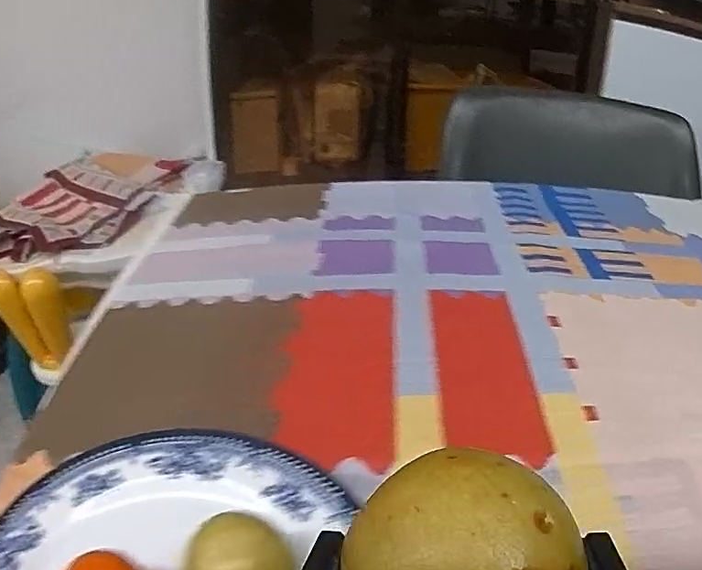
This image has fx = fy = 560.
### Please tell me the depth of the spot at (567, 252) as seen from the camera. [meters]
approx. 0.491 meters

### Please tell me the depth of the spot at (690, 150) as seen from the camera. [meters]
approx. 0.675 meters

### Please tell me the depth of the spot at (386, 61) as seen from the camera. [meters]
approx. 1.213 meters

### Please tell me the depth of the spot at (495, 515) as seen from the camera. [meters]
approx. 0.086 meters

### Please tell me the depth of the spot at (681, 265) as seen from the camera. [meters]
approx. 0.473 meters

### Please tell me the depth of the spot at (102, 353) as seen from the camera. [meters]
approx. 0.384 meters

